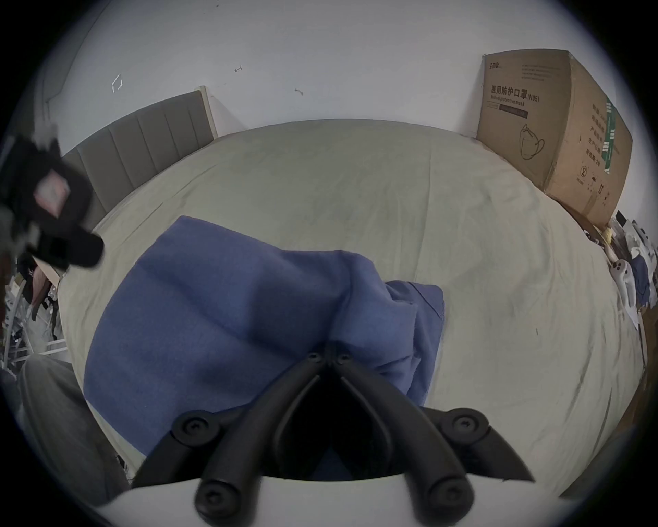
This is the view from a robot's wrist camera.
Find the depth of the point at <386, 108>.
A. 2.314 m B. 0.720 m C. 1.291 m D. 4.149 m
B

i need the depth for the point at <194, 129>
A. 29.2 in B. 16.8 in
A

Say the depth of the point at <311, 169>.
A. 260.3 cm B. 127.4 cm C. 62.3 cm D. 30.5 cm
D

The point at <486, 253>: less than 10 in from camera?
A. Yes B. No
A

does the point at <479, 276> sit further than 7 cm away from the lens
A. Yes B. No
A

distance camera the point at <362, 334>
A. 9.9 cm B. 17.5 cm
A

